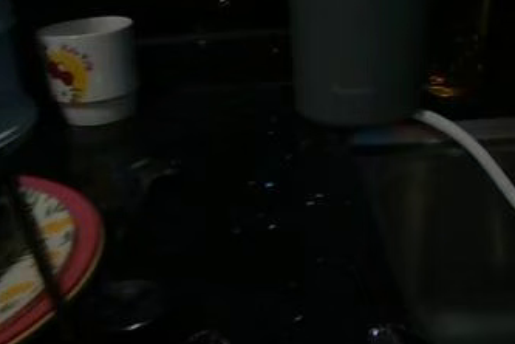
If the camera swivels sideways, in which direction, right or left, is the white cup lost before it is ever centred? right
If the camera panned left, would the white cup's distance from the centre of the view grow? no
